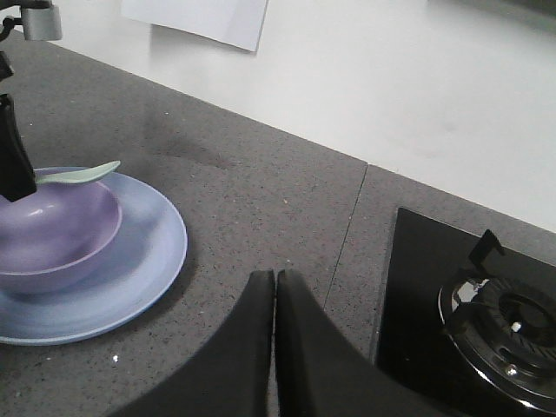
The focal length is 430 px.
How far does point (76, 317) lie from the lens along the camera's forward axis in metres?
0.368

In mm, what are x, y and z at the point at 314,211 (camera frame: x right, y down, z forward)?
(49, 25, 579)

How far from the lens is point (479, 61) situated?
59.3cm

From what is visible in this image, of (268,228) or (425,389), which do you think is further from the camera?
(268,228)

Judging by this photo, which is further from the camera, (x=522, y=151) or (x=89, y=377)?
(x=522, y=151)

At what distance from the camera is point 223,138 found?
0.673 m

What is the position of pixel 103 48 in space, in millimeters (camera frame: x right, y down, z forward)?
(-308, -257, 769)

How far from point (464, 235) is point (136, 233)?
437 millimetres

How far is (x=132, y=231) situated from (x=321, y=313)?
0.402m

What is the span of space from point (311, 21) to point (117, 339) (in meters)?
0.499

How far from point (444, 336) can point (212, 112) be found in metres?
0.494

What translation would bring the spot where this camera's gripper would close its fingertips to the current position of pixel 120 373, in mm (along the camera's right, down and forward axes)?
(-126, 114, 225)

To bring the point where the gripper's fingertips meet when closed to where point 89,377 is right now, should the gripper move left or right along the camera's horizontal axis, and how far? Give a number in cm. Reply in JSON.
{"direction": "left", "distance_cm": 14.6}

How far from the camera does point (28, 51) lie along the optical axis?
0.750 m

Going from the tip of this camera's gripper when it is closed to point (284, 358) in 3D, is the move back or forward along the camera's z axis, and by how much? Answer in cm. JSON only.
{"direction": "back", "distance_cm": 2.8}

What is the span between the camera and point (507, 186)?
670 mm

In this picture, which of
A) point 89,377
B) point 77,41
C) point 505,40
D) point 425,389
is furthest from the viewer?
point 77,41

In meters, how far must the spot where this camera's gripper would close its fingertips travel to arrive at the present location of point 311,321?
0.033

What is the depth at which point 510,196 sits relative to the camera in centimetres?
67.7

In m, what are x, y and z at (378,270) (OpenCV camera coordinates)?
(0.120, 0.093, 0.515)

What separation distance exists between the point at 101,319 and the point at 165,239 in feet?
0.361

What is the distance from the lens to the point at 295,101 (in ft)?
2.318

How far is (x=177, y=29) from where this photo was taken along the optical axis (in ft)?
2.214

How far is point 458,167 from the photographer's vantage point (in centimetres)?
67.8

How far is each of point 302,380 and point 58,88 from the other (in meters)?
0.724

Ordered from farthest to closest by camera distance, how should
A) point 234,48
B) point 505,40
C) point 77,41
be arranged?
point 77,41
point 234,48
point 505,40

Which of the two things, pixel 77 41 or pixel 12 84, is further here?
pixel 77 41
